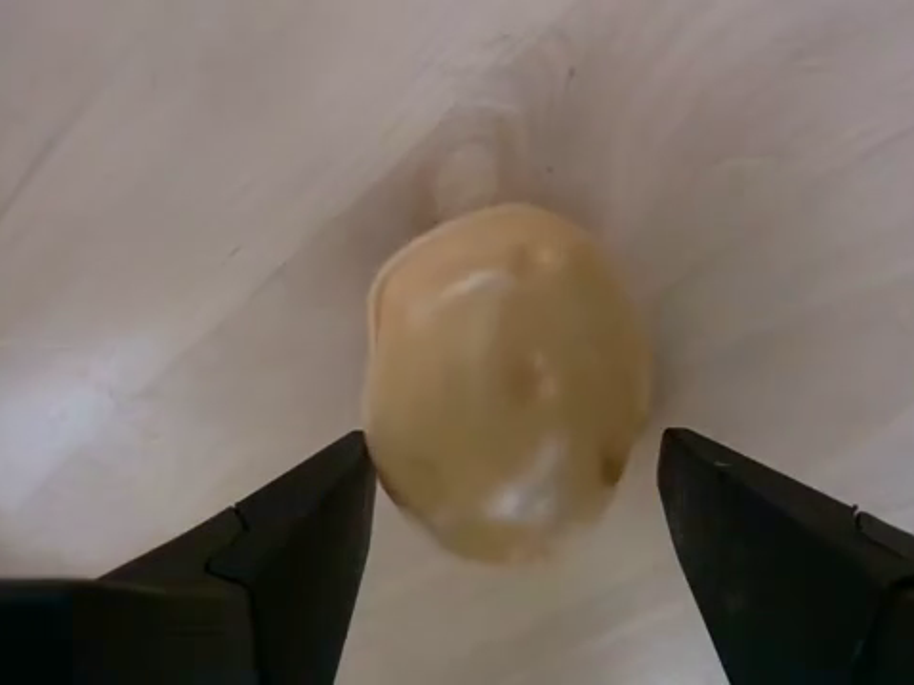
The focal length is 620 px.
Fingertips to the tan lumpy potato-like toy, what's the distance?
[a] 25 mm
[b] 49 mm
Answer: [a] 25 mm
